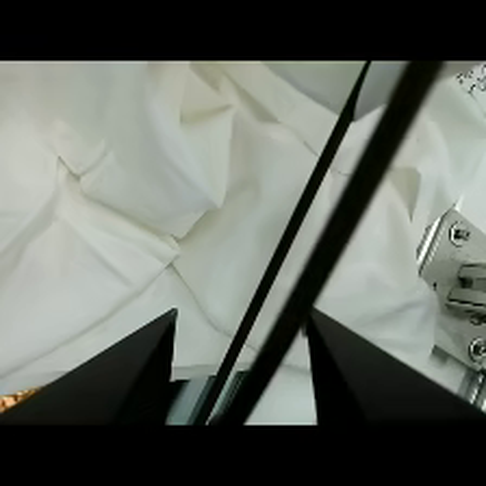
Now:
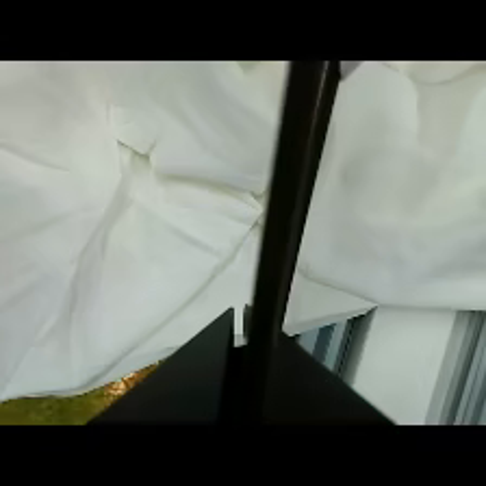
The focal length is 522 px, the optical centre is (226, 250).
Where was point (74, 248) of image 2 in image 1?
out of view
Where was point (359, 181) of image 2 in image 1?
[269, 244]
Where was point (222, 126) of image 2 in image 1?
[158, 168]
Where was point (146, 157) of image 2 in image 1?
[78, 179]
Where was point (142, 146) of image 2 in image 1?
[77, 168]
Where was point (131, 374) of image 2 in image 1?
[17, 390]
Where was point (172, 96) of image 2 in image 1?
[118, 129]
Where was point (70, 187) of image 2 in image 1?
out of view
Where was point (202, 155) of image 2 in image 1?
[135, 189]
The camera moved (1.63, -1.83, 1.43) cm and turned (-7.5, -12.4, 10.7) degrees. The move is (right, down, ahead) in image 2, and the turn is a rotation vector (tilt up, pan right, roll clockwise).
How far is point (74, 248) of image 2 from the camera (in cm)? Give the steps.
Same point in image 1: out of view, so can't triangulate
Estimated depth ≈ 27.7 cm
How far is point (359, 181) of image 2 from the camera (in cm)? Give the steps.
Same point in image 1: (269, 244)
Lens distortion: small
Corrected for the turn = (269, 244) rotated by (7.5, 12.4, -10.7) degrees = (379, 154)
Disparity in y = 154 − 181 = -27 px
Pixels from centre = 154 − 250 = -96 px
Depth = (focal length × move down − pixels from centre × move ahead) / disparity = (522 × (-1.83) − (-96) × 1.43) / (-27) = (-955.26 − (-137.28)) / (-27) = -817.98 / (-27) = 30.3 cm
